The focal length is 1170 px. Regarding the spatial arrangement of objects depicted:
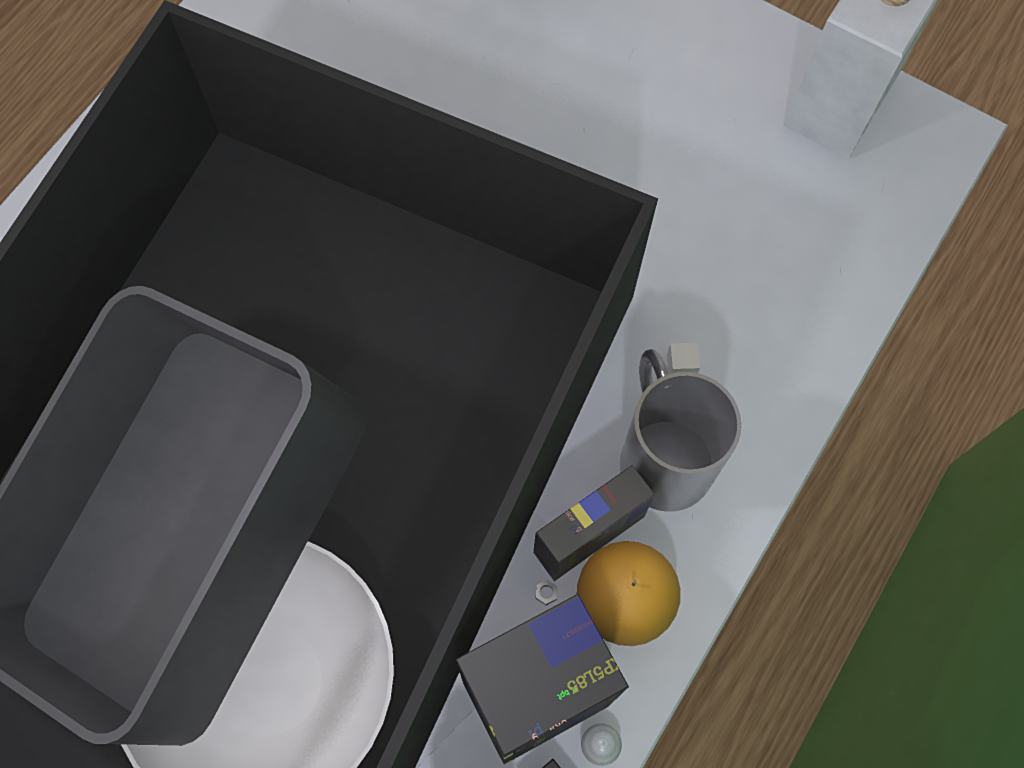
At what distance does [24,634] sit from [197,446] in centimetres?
18.2

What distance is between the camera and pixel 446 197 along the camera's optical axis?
3.116 feet

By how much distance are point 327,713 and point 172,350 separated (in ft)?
0.959

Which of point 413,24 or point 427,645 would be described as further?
point 413,24

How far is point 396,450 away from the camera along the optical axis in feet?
3.062

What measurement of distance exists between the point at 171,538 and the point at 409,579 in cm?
18.1

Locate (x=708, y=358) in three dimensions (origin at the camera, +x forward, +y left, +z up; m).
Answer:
(0.965, -0.162, 0.021)

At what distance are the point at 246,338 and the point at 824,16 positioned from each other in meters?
1.490

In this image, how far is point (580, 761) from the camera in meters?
0.857

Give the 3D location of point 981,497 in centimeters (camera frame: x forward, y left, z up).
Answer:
(138.4, -55.5, -13.4)

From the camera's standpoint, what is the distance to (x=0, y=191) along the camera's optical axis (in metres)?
1.823

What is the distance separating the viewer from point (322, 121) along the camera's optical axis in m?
0.925

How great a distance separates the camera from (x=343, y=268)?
98.7 cm

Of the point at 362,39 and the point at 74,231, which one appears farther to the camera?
the point at 362,39

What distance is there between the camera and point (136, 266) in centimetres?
98.6

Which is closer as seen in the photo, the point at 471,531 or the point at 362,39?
the point at 471,531

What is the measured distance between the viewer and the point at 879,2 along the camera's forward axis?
90.4cm
